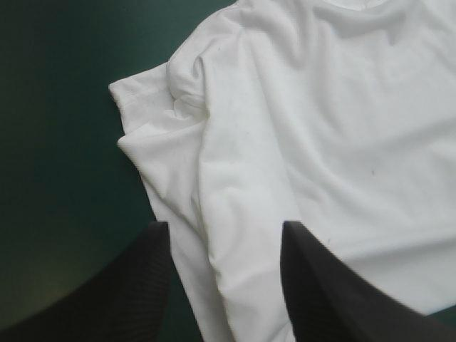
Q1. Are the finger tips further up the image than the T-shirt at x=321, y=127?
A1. no

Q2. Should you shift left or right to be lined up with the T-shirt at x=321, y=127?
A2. right

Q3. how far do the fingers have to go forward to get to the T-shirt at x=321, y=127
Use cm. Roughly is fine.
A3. 21 cm

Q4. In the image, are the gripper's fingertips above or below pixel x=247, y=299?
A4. above

